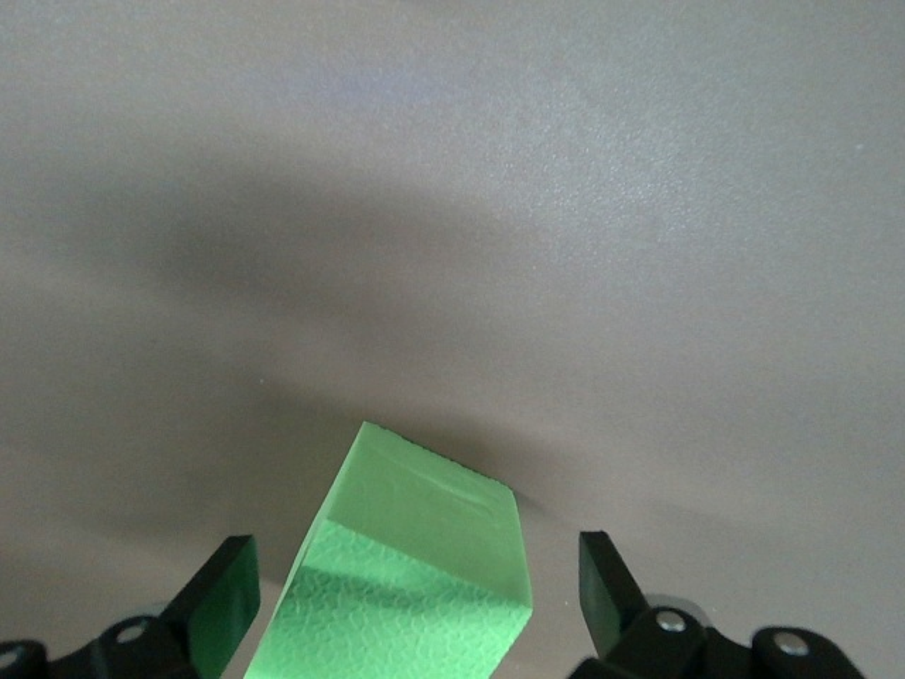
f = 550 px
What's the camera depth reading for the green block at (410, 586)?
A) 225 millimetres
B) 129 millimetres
B) 129 millimetres
